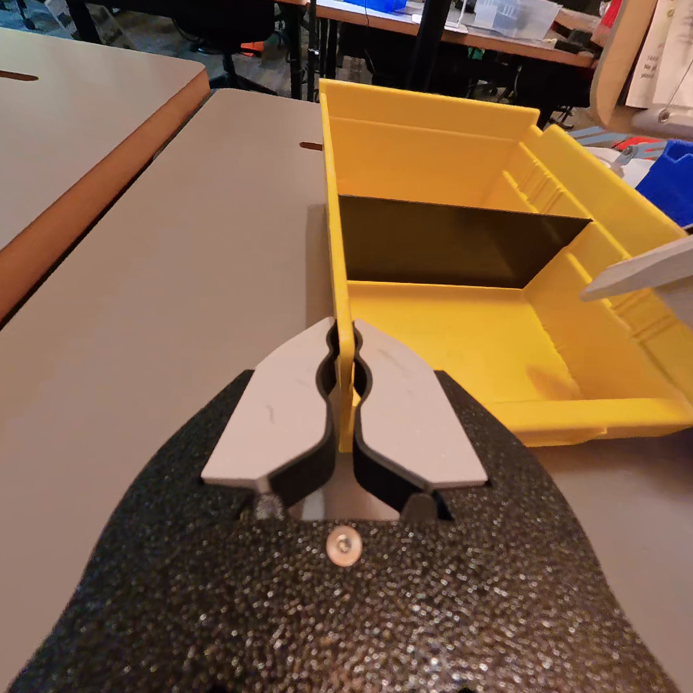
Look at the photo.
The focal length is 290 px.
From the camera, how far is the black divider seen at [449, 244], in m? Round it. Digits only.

0.23

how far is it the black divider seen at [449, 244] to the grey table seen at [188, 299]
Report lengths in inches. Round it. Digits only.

8

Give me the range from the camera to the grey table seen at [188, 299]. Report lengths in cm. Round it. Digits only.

23

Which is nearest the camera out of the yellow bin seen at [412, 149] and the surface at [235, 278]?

surface at [235, 278]

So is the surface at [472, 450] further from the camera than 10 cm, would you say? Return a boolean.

false

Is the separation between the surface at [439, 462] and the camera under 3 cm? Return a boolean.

false

